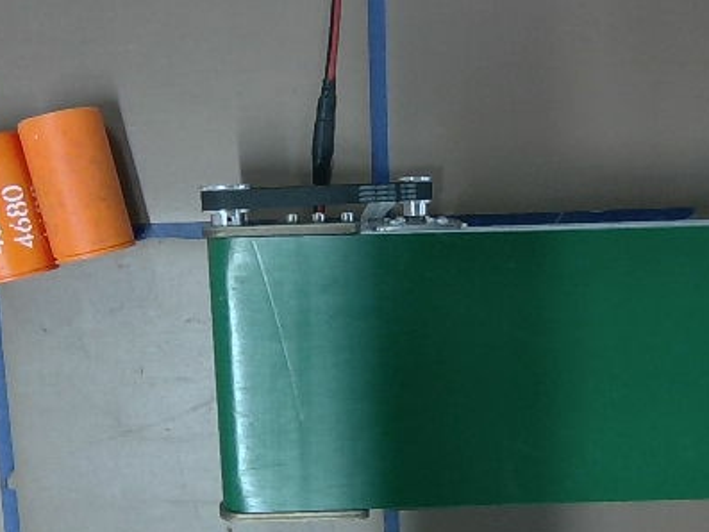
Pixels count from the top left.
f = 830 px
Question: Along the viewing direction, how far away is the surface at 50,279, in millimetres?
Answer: 504 millimetres

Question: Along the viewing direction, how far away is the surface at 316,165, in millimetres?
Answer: 490 millimetres

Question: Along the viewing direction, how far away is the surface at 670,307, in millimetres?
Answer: 429 millimetres

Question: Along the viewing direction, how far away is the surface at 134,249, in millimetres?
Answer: 501 millimetres

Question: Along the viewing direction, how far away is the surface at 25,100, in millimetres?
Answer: 491 millimetres

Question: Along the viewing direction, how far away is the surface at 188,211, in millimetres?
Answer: 499 millimetres

